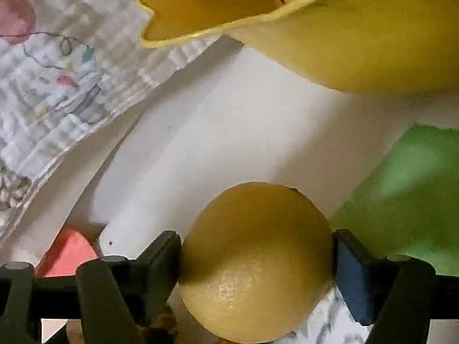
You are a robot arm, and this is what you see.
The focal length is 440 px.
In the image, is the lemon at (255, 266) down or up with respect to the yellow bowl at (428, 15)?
down
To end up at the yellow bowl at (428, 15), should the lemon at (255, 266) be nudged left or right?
right
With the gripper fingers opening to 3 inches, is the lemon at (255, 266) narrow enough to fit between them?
yes
